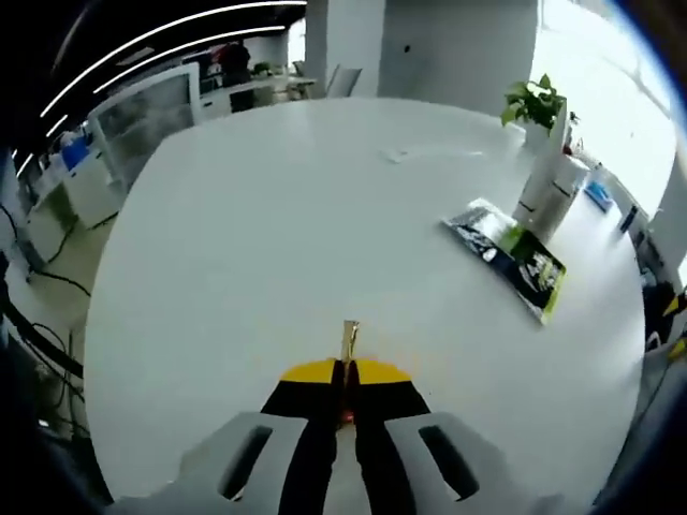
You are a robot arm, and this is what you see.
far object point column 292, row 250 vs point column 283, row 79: point column 283, row 79
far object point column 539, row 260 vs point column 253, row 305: point column 539, row 260
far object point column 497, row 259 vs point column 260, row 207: point column 260, row 207
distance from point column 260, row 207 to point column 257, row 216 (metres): 0.015
